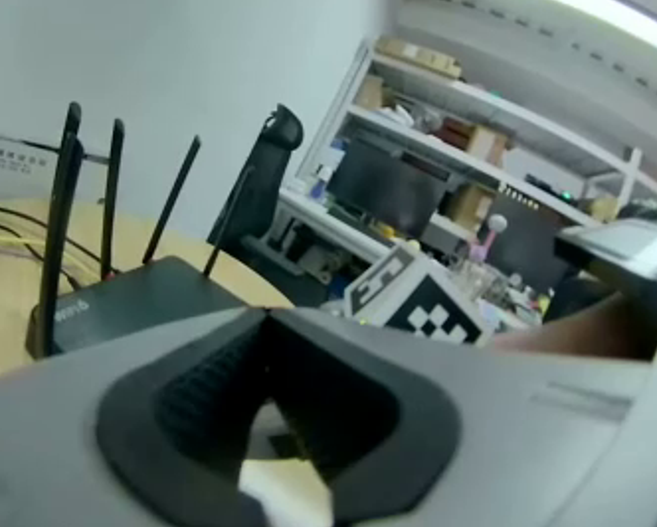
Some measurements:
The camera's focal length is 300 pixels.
Tell which is farther away: pixel (0, 92) or pixel (373, 94). Out of pixel (0, 92) and pixel (373, 94), the one further from the camera is pixel (373, 94).
camera to pixel (418, 300) distance pls The estimated depth of pixel (418, 300) from the camera is 6.7 in.
Tell me which of pixel (301, 203) and pixel (141, 242) sits nearer to the lens. Of pixel (301, 203) and pixel (141, 242), the shallower in depth is pixel (141, 242).
Nearer to camera: pixel (88, 266), or pixel (202, 58)? Comparing pixel (88, 266) and pixel (202, 58), the smaller distance from the camera belongs to pixel (88, 266).
Any idea how far pixel (202, 58) is from pixel (301, 203)? The direct distance between pixel (202, 58) and pixel (301, 203) works out to 42.9 in.
Taking depth into account, what's the distance between pixel (373, 94) and pixel (141, 242)? A string stretched from pixel (373, 94) to pixel (141, 242) would measure 76.1 in.
